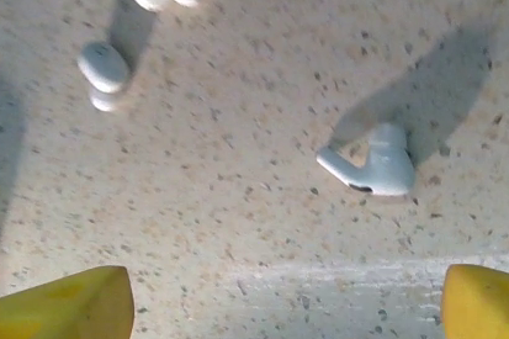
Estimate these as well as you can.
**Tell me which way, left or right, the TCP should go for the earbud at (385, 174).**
The earbud at (385, 174)? right.

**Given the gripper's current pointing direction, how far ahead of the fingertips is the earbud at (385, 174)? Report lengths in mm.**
54 mm in the pointing direction.

